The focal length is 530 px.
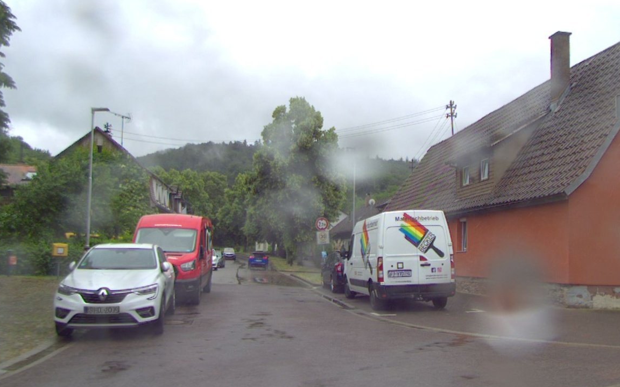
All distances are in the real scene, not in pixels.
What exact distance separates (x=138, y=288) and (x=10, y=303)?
5.06 meters

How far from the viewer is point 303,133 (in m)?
45.2

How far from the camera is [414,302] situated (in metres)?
14.1

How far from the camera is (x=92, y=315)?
8260 mm

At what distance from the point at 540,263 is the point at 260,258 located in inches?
1276

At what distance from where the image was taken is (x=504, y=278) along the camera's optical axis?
16430 millimetres

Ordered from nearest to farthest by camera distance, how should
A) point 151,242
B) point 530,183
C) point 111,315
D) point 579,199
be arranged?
point 111,315 < point 151,242 < point 579,199 < point 530,183

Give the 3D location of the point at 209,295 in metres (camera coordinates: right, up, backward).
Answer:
(-2.91, -2.85, -15.12)

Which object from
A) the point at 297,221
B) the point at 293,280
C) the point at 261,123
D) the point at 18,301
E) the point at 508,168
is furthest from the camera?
the point at 261,123

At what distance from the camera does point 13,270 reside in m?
20.5

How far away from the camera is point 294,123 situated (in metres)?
50.9

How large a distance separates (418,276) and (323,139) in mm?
33428

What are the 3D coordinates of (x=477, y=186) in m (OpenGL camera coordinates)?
(5.98, 0.21, -19.23)

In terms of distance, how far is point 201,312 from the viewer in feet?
38.0

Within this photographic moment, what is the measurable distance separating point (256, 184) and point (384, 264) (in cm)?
3490

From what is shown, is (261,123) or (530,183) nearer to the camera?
(530,183)

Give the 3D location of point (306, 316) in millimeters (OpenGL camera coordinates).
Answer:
(-81, -2555, -11238)

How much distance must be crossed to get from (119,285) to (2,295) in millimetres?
6807

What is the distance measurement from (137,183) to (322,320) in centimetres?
2812

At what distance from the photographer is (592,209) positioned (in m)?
13.8

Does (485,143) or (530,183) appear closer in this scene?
(530,183)

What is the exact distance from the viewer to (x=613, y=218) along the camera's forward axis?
1390 cm

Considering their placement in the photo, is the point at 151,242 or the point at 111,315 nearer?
the point at 111,315
